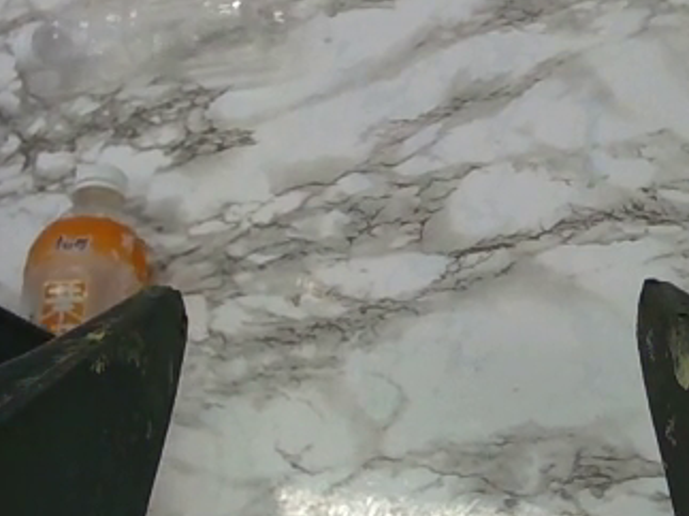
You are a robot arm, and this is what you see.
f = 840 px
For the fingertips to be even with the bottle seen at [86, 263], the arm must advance 17.1 cm.
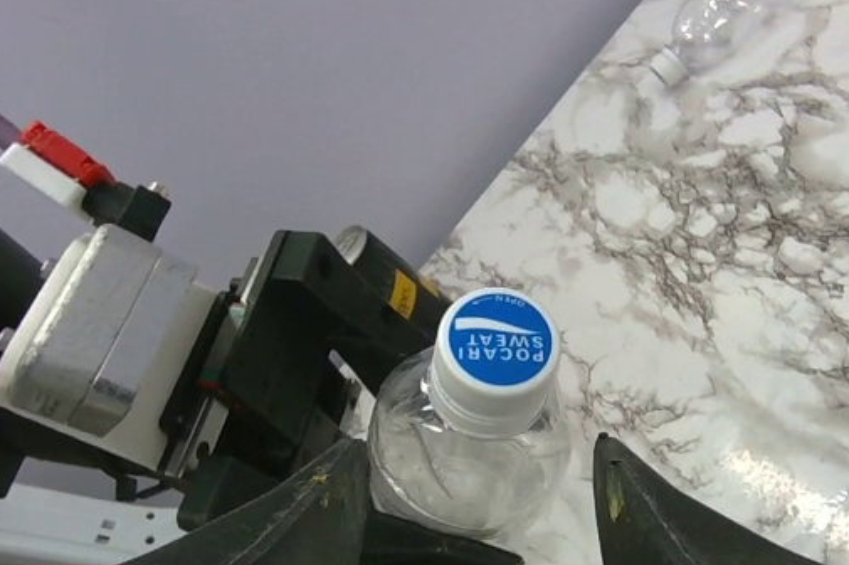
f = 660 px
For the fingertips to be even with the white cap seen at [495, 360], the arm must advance 1.9 cm.
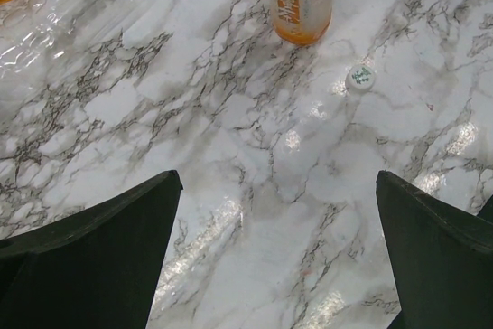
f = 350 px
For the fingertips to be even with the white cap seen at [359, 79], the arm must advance 21.2 cm.
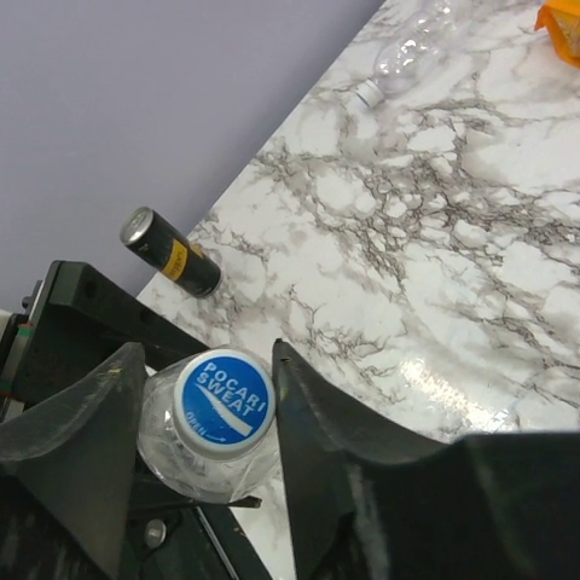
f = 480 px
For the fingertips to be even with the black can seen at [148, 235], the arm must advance 33.2 cm.
